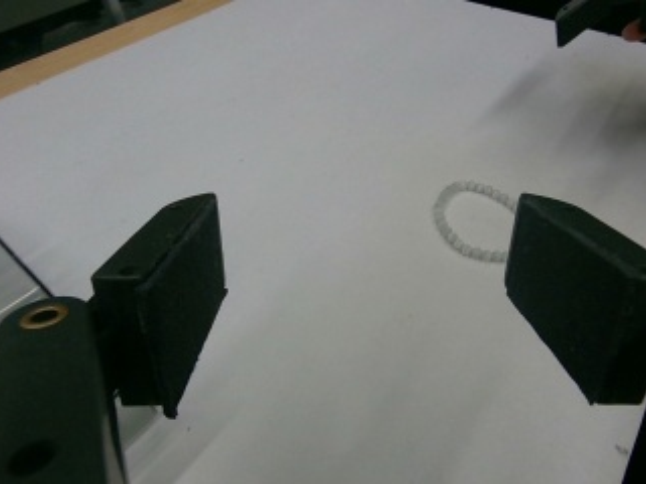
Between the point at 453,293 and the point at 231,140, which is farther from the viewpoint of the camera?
the point at 231,140

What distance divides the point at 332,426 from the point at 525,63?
0.374 metres

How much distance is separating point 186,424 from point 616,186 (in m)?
0.301

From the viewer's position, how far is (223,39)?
1.489ft

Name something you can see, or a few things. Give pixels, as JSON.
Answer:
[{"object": "bracelet", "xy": [465, 220]}]

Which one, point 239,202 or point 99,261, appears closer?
point 99,261

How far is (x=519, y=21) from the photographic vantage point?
463mm

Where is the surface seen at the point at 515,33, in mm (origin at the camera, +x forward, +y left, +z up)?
(444, -199, 216)

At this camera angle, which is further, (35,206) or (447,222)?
(35,206)

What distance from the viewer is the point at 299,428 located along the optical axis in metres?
0.195

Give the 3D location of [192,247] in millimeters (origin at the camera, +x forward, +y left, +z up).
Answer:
(91, 27, -1)

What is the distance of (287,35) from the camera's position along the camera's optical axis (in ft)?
1.501

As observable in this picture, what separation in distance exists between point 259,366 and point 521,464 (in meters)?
0.124

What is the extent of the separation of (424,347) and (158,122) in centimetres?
27.6

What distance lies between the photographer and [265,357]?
0.218 meters

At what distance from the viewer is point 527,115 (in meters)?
0.347

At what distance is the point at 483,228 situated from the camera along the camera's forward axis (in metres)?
0.269

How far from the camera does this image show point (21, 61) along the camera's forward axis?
5.826 ft
